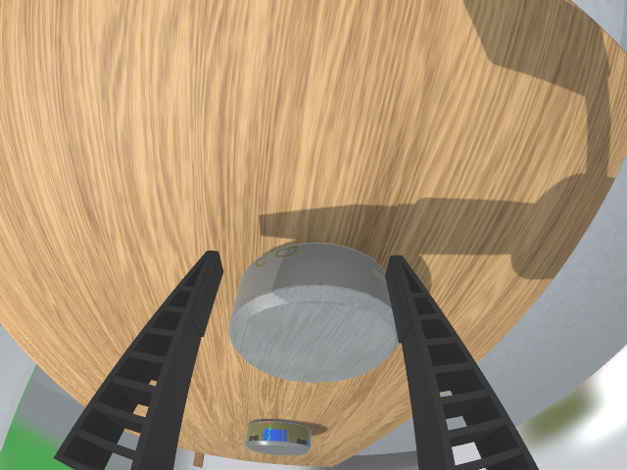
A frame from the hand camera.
Tell me if the point at column 341, row 414 is farther away than the point at column 264, row 110. (Y/N) Y
What's the distance to the point at column 320, row 35 from the camera position? Measure in millimeters. Leave out the unit. 83
What's the depth of the can at column 313, row 313 in this frame? Measure in millimeters. Leave out the unit. 114
Depth-wise, the point at column 599, row 119 or the point at column 99, row 263: which comes first? point at column 599, row 119
Depth-wise, the point at column 186, row 207 or the point at column 376, row 29: which comes first? point at column 376, row 29
